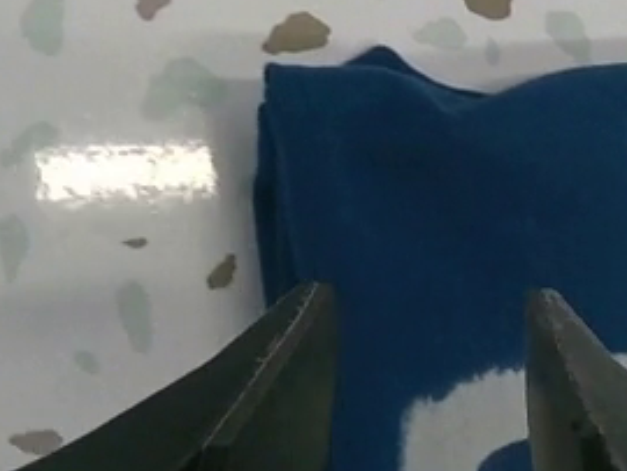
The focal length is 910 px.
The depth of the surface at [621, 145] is 9.8 inches.
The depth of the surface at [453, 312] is 9.4 inches.
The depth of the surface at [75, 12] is 9.1 inches.
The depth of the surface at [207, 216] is 9.6 inches.
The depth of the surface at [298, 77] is 8.8 inches.
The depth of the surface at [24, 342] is 9.1 inches.
